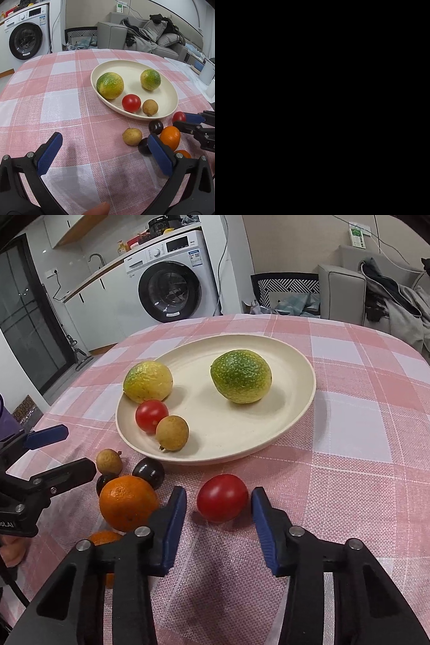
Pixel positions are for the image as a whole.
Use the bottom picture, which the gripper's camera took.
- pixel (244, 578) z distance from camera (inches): 3.7
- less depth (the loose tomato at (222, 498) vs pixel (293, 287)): loose tomato at (222, 498)
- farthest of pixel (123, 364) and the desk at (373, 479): pixel (123, 364)
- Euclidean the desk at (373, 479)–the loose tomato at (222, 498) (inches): 4.4
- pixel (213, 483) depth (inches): 4.4
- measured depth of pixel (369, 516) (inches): 3.8
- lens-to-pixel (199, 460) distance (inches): 4.9
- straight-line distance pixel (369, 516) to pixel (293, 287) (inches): 67.3
